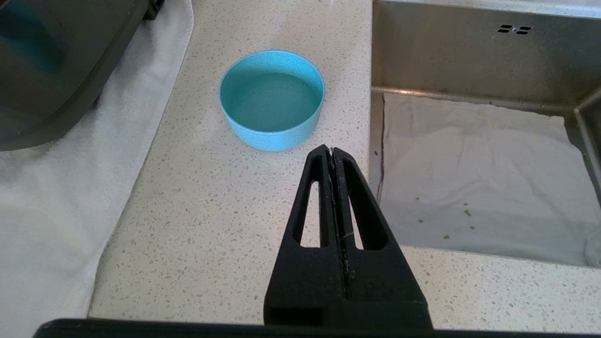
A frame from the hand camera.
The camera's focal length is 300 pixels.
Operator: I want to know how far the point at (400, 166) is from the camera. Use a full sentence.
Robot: Along the camera's viewing axis, the point at (400, 166) is 41.3 centimeters out.
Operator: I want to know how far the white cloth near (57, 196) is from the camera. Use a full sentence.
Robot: Along the camera's viewing axis, the white cloth near (57, 196) is 31.6 centimeters out.
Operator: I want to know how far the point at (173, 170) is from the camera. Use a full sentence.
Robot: Along the camera's viewing axis, the point at (173, 170) is 34.3 centimeters out.
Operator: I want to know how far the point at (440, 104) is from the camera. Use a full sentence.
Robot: Along the camera's viewing axis, the point at (440, 104) is 47.8 centimeters out.
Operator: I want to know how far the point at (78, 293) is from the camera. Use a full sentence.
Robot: Along the camera's viewing axis, the point at (78, 293) is 28.7 centimeters out.
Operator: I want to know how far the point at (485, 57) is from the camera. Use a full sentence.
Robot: Along the camera's viewing axis, the point at (485, 57) is 44.8 centimeters out.
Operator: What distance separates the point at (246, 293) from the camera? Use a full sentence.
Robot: Along the camera's viewing axis, the point at (246, 293) is 28.8 centimeters out.
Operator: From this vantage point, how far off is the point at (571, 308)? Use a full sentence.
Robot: The point at (571, 308) is at a depth of 28.4 centimeters.
